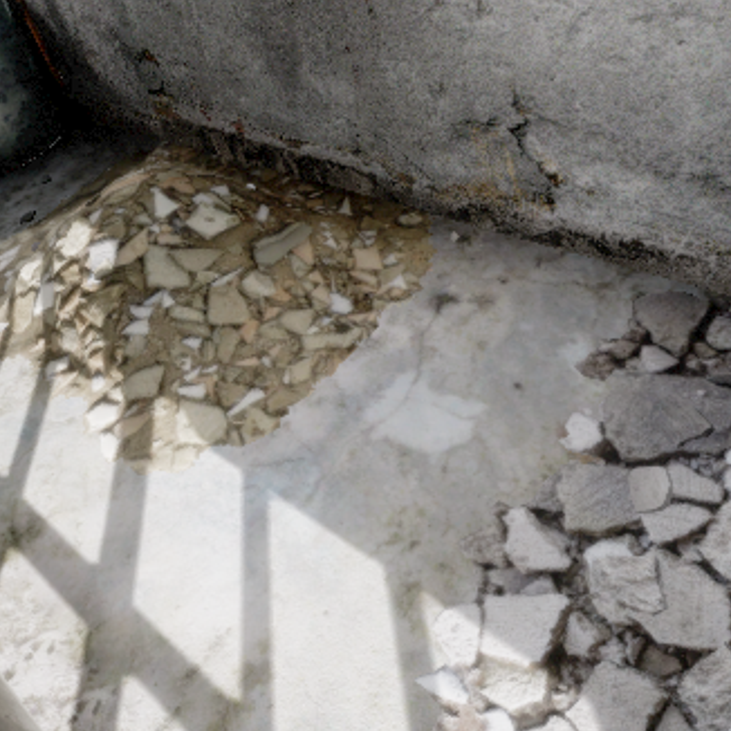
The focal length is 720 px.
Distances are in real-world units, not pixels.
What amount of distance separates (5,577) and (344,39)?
507 centimetres

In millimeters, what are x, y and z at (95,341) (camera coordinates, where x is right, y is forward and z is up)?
(-2469, 6330, 234)

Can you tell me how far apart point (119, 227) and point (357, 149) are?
2.45 m

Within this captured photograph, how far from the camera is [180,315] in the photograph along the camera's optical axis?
6.21 metres

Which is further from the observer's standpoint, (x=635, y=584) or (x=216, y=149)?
(x=216, y=149)

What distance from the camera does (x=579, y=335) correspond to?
5.73 m

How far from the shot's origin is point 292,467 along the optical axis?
17.7 feet

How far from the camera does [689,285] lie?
19.2ft

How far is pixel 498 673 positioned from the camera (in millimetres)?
4330

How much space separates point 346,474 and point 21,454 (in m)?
2.83

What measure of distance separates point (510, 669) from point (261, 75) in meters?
5.60

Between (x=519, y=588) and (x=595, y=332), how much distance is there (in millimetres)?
2093

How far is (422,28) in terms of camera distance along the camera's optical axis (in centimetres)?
543

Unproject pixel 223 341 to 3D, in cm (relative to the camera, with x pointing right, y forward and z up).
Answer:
(-125, 616, 23)

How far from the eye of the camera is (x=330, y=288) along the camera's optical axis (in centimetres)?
652

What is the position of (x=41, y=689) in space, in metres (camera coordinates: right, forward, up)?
(-2.05, 4.67, -1.98)

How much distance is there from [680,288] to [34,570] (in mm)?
5278

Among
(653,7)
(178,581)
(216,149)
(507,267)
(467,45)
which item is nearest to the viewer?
(653,7)

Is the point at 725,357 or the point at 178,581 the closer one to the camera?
the point at 178,581

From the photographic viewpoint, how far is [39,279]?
686cm

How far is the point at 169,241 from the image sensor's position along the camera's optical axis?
6.49 m

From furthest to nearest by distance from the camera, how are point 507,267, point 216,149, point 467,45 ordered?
point 216,149 → point 507,267 → point 467,45

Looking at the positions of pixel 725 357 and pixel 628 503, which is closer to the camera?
pixel 628 503
